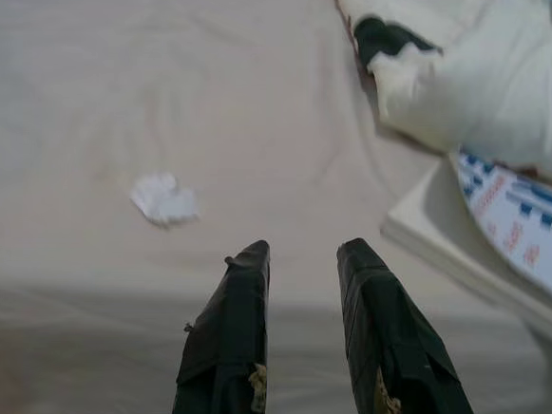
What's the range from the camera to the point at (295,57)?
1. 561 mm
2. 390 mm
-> 1
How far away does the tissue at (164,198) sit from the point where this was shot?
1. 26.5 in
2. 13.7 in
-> 2
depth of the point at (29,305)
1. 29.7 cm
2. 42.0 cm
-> 1
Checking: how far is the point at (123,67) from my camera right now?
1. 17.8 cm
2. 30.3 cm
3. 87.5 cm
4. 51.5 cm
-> 4
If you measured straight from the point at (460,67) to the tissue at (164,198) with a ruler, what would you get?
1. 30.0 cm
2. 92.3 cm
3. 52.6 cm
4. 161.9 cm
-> 1
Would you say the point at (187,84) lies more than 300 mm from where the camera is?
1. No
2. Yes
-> 2
